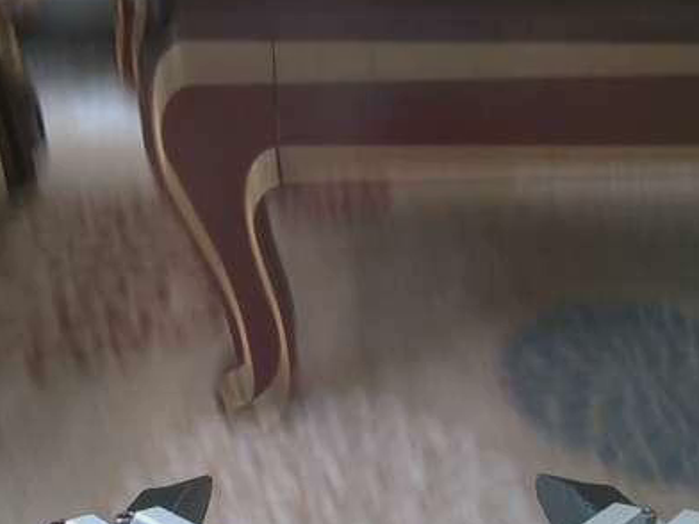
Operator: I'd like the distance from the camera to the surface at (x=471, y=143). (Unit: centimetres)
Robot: ~63.4 centimetres
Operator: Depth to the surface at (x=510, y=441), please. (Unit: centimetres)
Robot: ~76.0 centimetres
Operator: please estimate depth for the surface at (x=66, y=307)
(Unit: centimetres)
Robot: ~98.8 centimetres
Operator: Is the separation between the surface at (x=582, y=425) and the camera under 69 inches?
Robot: Yes
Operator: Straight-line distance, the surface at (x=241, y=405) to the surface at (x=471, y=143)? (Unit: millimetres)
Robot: ~389 millimetres
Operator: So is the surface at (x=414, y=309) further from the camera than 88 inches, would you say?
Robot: No
